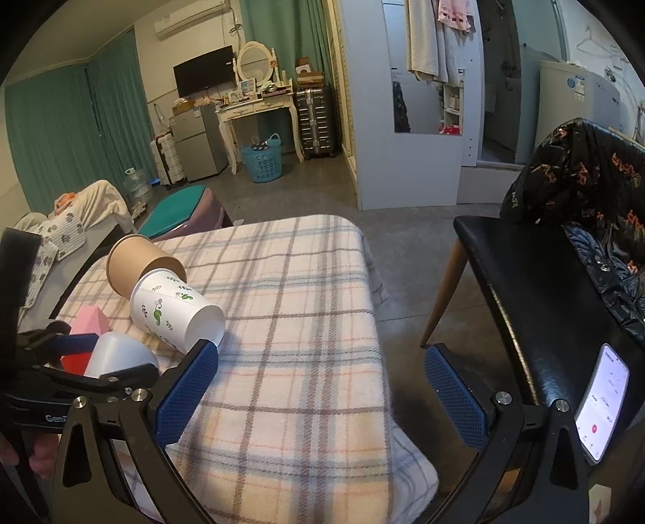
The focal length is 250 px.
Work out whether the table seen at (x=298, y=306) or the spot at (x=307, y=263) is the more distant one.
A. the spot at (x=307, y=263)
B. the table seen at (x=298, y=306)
A

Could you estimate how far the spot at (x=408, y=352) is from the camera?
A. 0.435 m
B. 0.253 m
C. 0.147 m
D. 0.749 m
D

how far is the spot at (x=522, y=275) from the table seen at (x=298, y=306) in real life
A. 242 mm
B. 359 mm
B

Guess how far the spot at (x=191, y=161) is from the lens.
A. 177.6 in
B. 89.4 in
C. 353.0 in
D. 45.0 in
B

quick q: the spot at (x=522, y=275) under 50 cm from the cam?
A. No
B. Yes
B

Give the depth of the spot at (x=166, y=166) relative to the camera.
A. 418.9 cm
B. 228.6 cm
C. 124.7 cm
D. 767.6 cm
B

